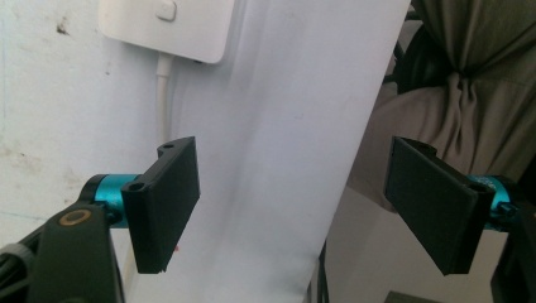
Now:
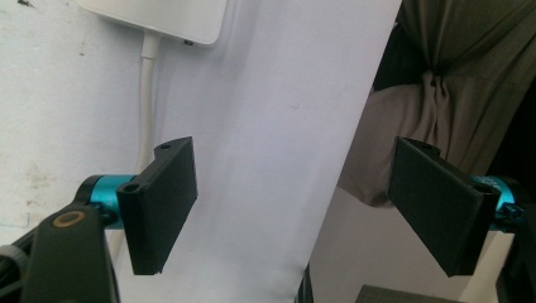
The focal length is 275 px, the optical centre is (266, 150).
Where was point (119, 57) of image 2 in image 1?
[139, 75]
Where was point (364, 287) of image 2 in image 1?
[391, 293]
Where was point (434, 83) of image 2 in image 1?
[461, 86]
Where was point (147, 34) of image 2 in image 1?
[161, 55]
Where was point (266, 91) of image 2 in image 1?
[272, 103]
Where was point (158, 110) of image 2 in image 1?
[173, 121]
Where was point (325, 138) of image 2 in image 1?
[331, 147]
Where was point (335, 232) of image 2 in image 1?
[361, 236]
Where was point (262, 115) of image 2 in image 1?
[268, 126]
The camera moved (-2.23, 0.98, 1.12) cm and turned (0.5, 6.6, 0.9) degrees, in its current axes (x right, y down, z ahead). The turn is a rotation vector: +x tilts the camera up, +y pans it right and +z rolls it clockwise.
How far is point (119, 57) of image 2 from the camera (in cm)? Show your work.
In image 1: (139, 75)
Lens distortion: small
Corrected for the turn = (139, 75) rotated by (-0.5, -6.6, -0.9) degrees = (97, 75)
Shift in x = 97 - 119 = -22 px
Pixels from centre = 97 - 266 = -169 px
Depth = (focal length * move right - pixels from centre * move ahead) / shift = (275 * (-2.23) - (-169) * 1.12) / (-22) = (-613.25 - (-189.28)) / (-22) = -423.97 / (-22) = 19.3 cm
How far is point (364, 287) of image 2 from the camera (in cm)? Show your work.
In image 1: (391, 293)
Lens distortion: small
Corrected for the turn = (391, 293) rotated by (-0.5, -6.6, -0.9) degrees = (357, 288)
Shift in x = 357 - 364 = -7 px, too small to triangulate
Estimated depth: about 114.4 cm
